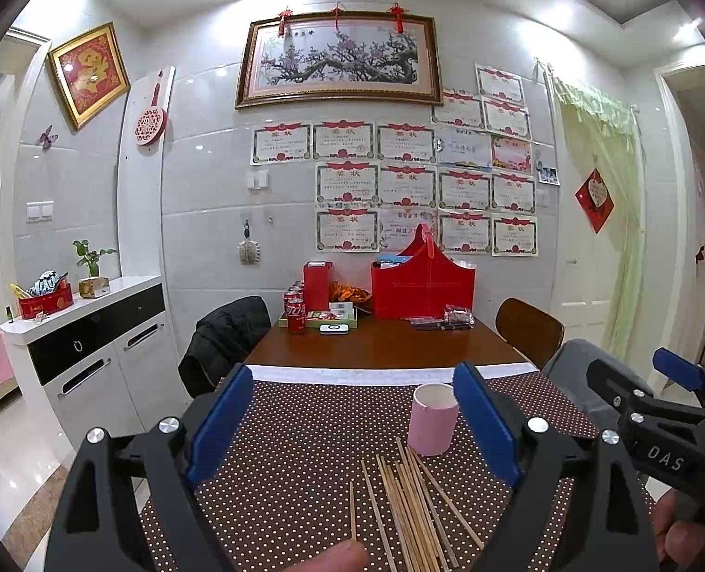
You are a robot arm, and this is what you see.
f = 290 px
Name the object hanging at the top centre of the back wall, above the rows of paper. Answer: It is a framed picture of a blossoming tree.
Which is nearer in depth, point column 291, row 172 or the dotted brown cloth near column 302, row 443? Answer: the dotted brown cloth near column 302, row 443
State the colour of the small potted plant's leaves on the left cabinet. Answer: Green.
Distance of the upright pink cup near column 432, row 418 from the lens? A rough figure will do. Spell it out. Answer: forty centimetres
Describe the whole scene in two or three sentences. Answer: A gripper reaches over a table in a tiled room, where a bundle of thin sticks lies near a cup on a patterned cloth. Behind them are assorted boxes and cans, with chairs on both sides of the table. The wall beyond holds rows of certificates beneath a large framed picture, and a cabinet with a plant stands to the left.
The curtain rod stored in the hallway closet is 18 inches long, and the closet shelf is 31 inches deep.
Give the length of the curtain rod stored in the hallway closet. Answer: 18 inches.
